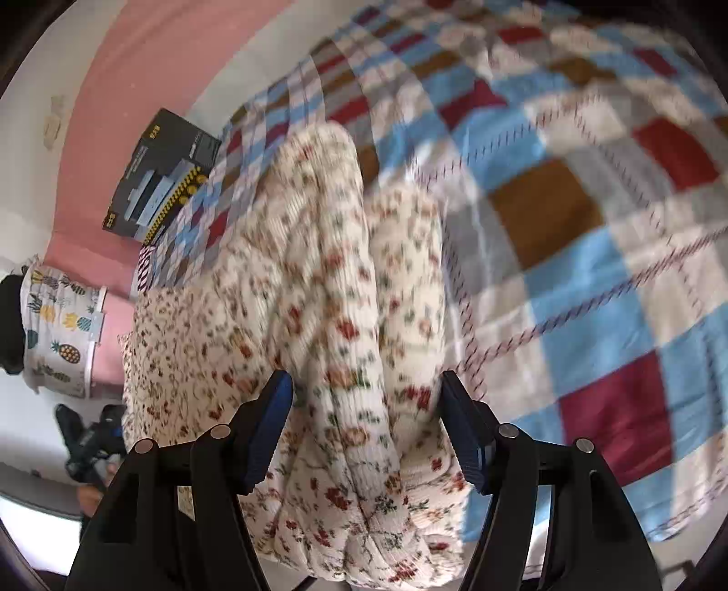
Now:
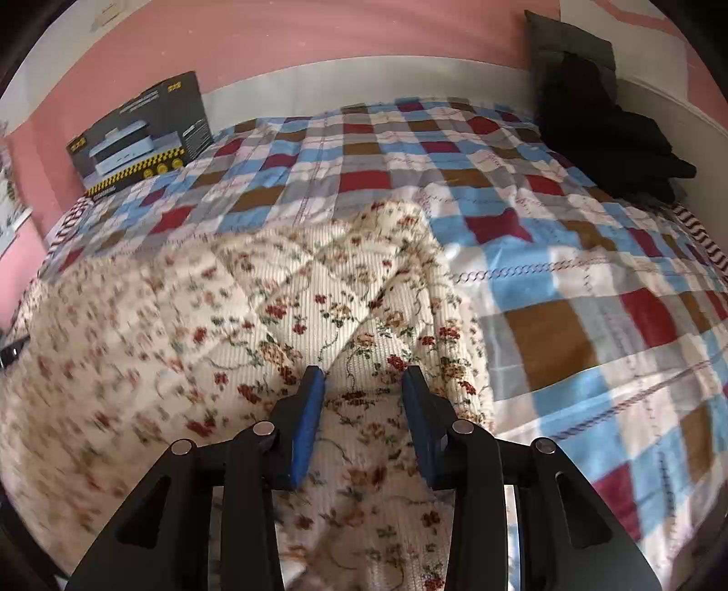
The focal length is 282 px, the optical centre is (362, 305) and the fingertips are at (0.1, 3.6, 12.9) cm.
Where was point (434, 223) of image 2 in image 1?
[409, 129]
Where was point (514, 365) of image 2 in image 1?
[501, 249]
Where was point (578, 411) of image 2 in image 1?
[580, 286]
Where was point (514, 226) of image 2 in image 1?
[486, 95]
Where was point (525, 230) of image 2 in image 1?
[498, 94]
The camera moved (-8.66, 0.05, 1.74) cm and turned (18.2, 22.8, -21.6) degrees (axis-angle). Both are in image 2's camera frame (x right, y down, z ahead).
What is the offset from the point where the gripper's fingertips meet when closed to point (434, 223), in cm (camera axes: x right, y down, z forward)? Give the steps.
Same point in image 1: (409, 129)
Lens distortion: too large to triangulate
Depth by eye ≈ 27.9 cm
Right of the camera ≈ 7.5 cm
Down from the camera ≈ -8.5 cm
Offset = (right, down, depth) - fingertips = (7.5, -8.5, 27.9) - (0.1, 3.6, 12.9) = (7.4, -12.1, 15.0) cm
Between the fingers? no
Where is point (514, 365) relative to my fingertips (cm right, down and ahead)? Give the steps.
Same point in image 1: (501, 249)
Lens distortion: large, but it has little effect on this depth
Corrected for the turn = (501, 249) rotated by (-18.2, -22.8, 21.6) degrees = (375, 370)
Disparity in x = 375 - 514 = -139 px
Pixels from centre = 375 - 362 = 13 px
Depth = (focal length * move right - pixels from centre * move ahead) / disparity = (282 * (-8.66) - 13 * 1.74) / (-139) = (-2442.12 - 22.62) / (-139) = -2464.74 / (-139) = 17.7 cm
Right of the camera ≈ 10.9 cm
Down from the camera ≈ 4.3 cm
Offset = (right, down, depth) - fingertips = (10.9, 4.3, 17.7) - (0.1, 3.6, 12.9) = (10.8, 0.7, 4.8) cm
Between the fingers? no
